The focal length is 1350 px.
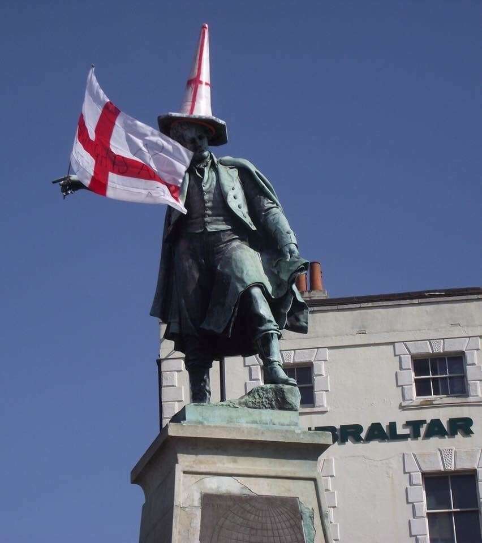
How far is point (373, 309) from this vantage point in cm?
3167

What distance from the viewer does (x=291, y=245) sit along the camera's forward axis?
488 inches

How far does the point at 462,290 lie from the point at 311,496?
20.7 meters

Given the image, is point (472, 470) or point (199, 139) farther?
point (472, 470)

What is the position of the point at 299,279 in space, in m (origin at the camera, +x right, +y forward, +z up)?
(1.46, 33.66, -0.20)

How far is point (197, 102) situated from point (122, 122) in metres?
0.93

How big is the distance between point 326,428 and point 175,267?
1844 cm

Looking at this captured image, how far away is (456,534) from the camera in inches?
1151

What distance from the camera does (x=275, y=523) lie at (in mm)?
11039

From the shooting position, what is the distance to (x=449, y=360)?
1228 inches

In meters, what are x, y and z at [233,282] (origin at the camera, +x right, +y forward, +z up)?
(-0.06, 12.04, -0.10)

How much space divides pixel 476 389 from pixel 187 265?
19.2 metres

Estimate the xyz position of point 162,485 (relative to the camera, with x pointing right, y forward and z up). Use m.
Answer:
(-0.67, 11.58, -1.83)

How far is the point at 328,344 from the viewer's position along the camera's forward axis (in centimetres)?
3130

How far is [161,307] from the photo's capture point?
41.7 feet

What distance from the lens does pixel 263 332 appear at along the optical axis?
11938 mm

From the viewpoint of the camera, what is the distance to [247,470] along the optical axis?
11258 mm

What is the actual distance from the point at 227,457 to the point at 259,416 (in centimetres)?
48

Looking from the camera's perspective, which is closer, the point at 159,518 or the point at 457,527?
the point at 159,518

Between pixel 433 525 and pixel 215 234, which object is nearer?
pixel 215 234

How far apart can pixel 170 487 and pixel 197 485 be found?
260 millimetres
